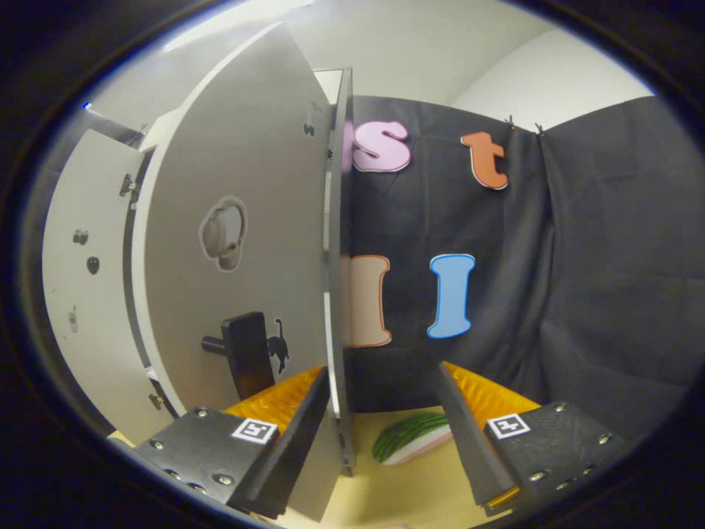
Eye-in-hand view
the surface at (521, 371) camera range (meters) = 0.697
farther-by the surface at (392, 324) vs the surface at (267, 222) (meters) = 0.499
the surface at (517, 350) depth (meters) = 0.693
viewer distance to the surface at (508, 338) (meters) = 0.691
the surface at (392, 324)–the surface at (449, 138) distance (meters) = 0.769
